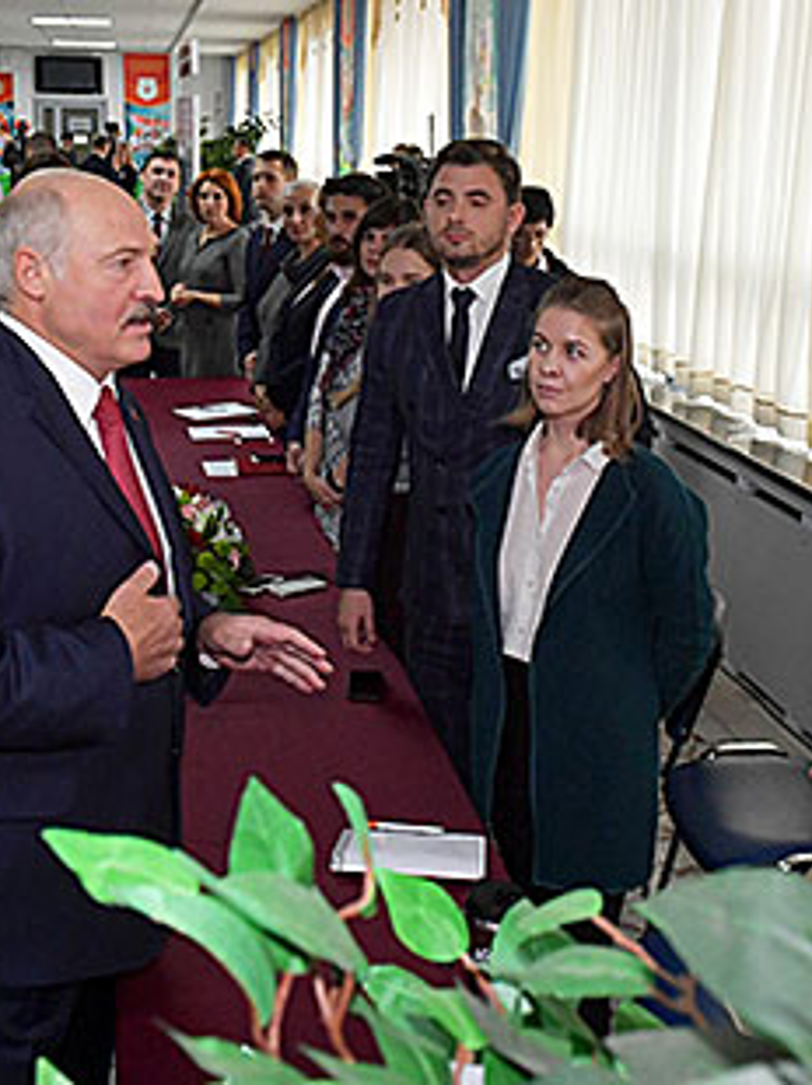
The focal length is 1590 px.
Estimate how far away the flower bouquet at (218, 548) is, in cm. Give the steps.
Edge pixels: (199, 488), (224, 610)
Actual span ≈ 28.9 cm
Apparent span = √((224 - 199)² + (610 - 488)²) = 125 px
Distance = focal length · actual span / apparent span = 1590 · 28.9 / 125 = 367.6 cm
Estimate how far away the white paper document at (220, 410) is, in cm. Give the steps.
Edge pixels: (174, 415), (256, 408)
Actual span ≈ 35.1 cm
Apparent span = √((256 - 174)² + (415 - 408)²) = 82 px
Distance = focal length · actual span / apparent span = 1590 · 35.1 / 82 = 680.6 cm
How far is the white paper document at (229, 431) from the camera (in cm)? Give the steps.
Edge pixels: (187, 434), (268, 430)
Actual span ≈ 32.3 cm
Apparent span = √((268 - 187)² + (434 - 430)²) = 81 px
Distance = focal length · actual span / apparent span = 1590 · 32.3 / 81 = 634.0 cm
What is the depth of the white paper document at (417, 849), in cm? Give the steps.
Edge pixels: (332, 848), (487, 857)
Actual span ≈ 24.4 cm
Apparent span = √((487 - 332)² + (857 - 848)²) = 155 px
Distance = focal length · actual span / apparent span = 1590 · 24.4 / 155 = 250.3 cm
